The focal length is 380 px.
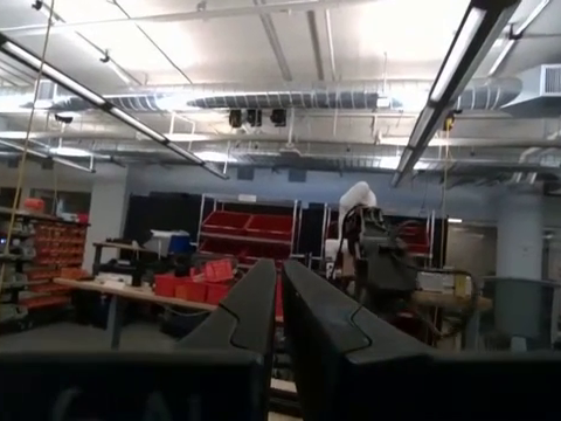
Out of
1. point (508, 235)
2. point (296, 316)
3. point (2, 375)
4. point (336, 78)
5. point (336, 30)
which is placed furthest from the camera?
point (508, 235)

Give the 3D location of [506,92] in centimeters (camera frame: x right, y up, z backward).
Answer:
(182.3, 95.1, -321.0)

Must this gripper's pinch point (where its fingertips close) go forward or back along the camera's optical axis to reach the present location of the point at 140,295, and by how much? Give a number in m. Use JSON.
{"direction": "forward", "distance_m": 2.449}

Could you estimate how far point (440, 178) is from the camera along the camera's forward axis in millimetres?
4965

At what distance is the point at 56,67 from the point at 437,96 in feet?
11.769

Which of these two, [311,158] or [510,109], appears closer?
[510,109]

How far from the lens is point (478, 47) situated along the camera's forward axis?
6.695 ft

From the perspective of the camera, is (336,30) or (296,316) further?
(336,30)

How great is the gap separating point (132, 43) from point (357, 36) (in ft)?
6.467

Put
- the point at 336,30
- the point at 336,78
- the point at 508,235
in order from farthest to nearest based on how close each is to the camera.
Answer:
the point at 508,235
the point at 336,78
the point at 336,30

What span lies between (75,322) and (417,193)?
4.511 m

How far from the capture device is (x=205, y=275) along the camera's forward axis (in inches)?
97.04

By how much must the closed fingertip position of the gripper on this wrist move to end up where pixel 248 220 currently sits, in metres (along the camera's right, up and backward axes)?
(-0.386, -0.097, -4.306)

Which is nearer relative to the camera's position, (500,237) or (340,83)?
(340,83)

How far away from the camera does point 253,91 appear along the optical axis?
3613mm

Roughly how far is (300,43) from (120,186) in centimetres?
328.3

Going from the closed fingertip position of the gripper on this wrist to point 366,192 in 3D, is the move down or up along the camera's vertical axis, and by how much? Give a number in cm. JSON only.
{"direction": "up", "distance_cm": 13.3}

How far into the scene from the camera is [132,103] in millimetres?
3909

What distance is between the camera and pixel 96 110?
4249mm

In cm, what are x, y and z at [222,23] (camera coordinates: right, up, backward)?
(-47.0, 150.0, -301.6)

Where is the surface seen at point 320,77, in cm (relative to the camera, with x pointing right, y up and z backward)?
(37.0, 124.4, -359.9)

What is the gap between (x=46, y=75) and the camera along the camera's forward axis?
3.461m

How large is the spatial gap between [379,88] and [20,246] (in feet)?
13.481

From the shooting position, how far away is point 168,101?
150.11 inches

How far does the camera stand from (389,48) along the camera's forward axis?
10.302 feet

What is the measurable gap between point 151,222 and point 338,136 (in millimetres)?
2664

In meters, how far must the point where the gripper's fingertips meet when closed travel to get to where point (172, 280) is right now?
2.565
